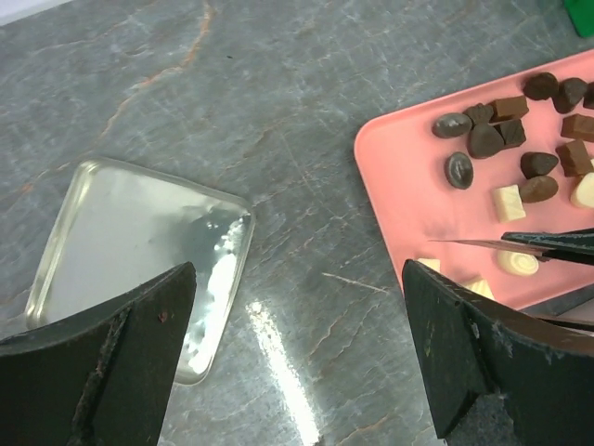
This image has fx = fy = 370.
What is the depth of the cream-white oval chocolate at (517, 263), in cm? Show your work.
True size ≈ 3.7 cm
Edges: (497, 260), (538, 267)
Apparent size = sqrt((538 - 497)^2 + (267 - 260)^2) = 42 px
Distance from the camera = focal length * true size / apparent size = 370 * 3.7 / 42 = 32.6 cm
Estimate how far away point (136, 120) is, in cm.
37.3
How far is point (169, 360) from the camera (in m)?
0.120
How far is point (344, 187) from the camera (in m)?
0.367
